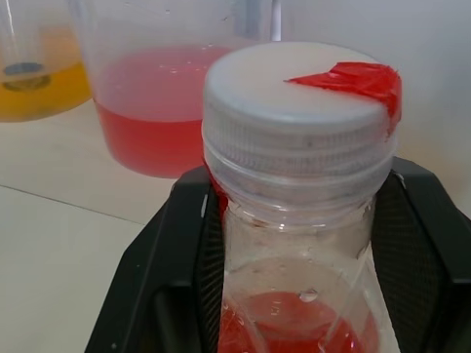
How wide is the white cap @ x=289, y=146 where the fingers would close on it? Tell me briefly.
The white cap @ x=289, y=146 measures 3.2 centimetres across.
